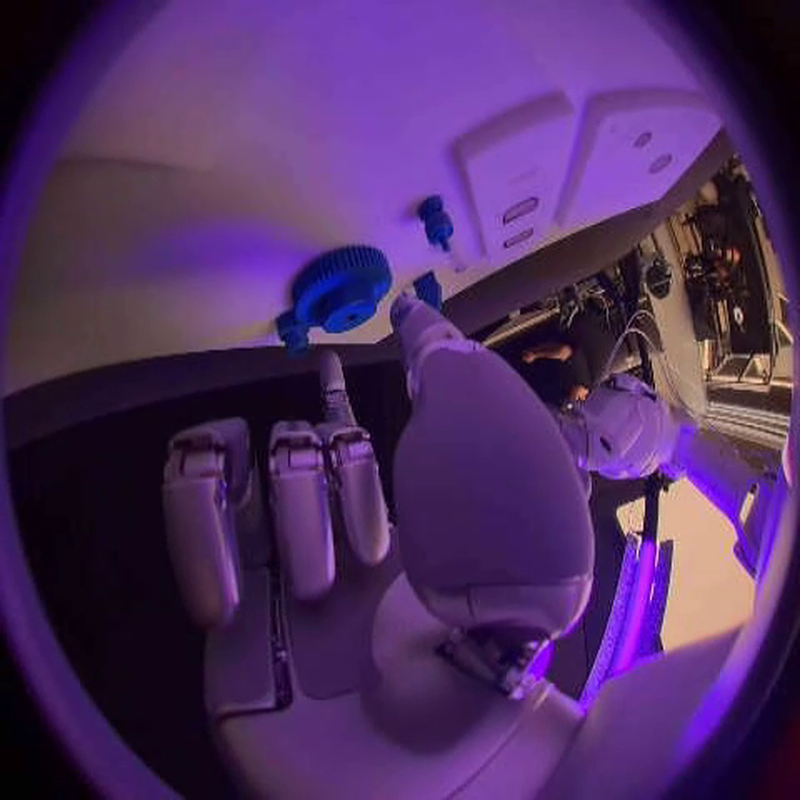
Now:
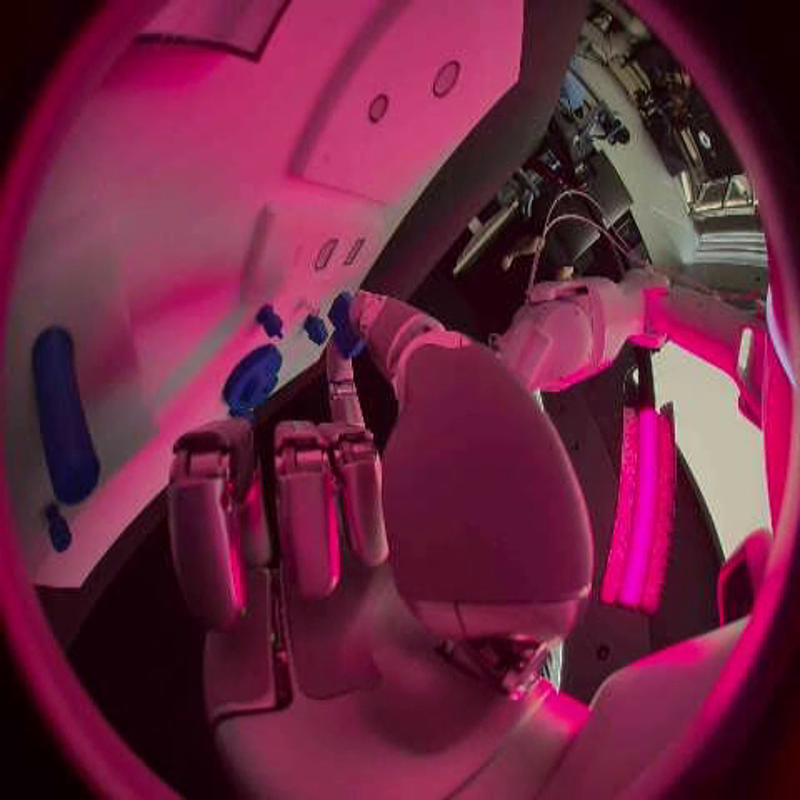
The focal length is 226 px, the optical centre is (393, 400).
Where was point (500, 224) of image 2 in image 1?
[537, 322]
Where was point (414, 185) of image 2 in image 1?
[573, 224]
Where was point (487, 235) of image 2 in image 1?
[521, 327]
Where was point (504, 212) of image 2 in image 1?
[542, 313]
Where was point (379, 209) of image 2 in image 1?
[555, 217]
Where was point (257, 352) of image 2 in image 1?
[380, 254]
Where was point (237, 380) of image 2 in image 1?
[339, 266]
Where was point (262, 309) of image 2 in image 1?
[437, 198]
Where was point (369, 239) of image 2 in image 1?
[526, 239]
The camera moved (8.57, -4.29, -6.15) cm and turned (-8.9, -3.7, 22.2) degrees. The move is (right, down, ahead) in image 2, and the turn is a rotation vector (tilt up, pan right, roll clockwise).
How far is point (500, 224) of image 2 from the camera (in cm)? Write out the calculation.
Match in image 1: (537, 322)
Lens distortion: too large to triangulate
Depth ≈ 116.0 cm
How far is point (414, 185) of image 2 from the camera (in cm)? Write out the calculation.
Match in image 1: (573, 224)
Lens distortion: too large to triangulate
Depth ≈ 16.5 cm
